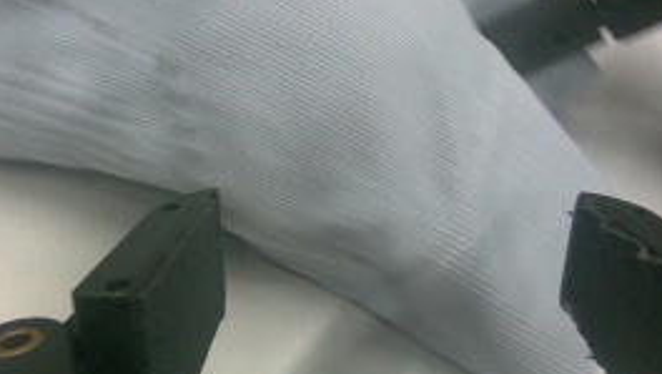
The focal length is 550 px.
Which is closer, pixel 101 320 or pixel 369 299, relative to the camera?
pixel 101 320

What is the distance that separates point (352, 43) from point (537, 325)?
0.264 feet

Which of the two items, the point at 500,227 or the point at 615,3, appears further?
the point at 615,3

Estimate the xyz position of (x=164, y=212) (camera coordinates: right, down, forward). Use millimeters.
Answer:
(-28, 4, 92)

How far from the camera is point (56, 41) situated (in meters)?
0.100

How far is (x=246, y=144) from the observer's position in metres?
0.119

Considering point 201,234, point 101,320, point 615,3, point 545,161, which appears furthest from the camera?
point 615,3

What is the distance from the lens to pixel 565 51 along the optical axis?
0.591 ft

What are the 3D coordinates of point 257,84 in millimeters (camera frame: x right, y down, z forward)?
(-15, -21, 116)

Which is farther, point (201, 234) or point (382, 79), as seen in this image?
point (382, 79)

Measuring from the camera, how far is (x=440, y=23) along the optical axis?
0.436 feet

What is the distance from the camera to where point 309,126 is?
11.8 cm

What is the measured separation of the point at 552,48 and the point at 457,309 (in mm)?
100

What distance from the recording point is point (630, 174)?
22.3cm

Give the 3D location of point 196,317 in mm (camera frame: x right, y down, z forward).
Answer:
(-21, 21, 85)

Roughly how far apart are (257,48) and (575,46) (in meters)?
0.116

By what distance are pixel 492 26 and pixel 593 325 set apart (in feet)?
0.411

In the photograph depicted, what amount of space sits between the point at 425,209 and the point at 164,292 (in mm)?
67

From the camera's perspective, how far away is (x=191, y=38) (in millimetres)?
114

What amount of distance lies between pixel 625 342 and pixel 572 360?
0.062 metres

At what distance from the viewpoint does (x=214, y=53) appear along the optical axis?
11.4 centimetres

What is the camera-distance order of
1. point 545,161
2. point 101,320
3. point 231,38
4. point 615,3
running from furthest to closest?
point 615,3 → point 545,161 → point 231,38 → point 101,320

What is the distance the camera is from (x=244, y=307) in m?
0.149
